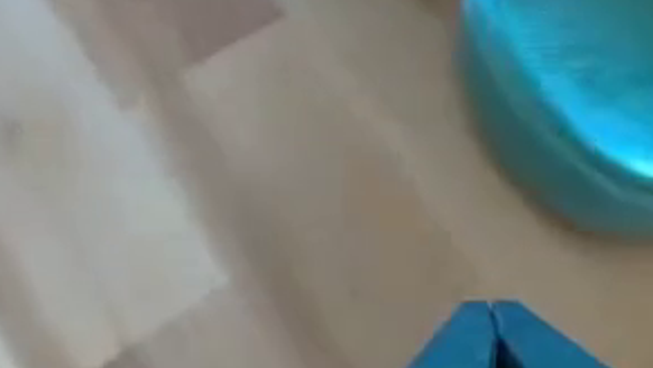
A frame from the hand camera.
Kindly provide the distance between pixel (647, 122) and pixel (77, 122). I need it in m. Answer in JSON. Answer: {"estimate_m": 0.124}
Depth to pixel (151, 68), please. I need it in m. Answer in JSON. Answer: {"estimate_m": 0.178}
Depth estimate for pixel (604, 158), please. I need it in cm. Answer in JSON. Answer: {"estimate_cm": 13.9}
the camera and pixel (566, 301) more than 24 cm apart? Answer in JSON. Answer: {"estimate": false}
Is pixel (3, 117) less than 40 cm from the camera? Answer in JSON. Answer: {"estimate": true}
